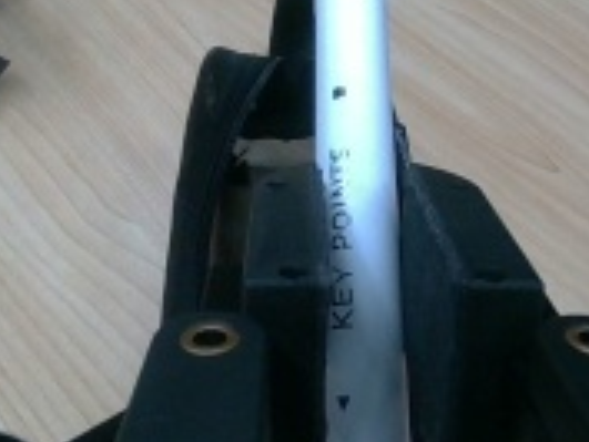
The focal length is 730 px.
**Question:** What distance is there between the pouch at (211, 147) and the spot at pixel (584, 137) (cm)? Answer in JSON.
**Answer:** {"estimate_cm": 19.4}

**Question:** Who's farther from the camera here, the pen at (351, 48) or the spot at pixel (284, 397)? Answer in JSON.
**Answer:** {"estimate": "pen at (351, 48)"}

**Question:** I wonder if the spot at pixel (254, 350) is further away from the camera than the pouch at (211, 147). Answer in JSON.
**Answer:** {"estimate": false}

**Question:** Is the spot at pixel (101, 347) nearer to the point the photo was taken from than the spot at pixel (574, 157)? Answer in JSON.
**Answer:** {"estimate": true}

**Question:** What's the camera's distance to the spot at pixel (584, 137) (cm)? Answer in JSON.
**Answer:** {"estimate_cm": 32.4}

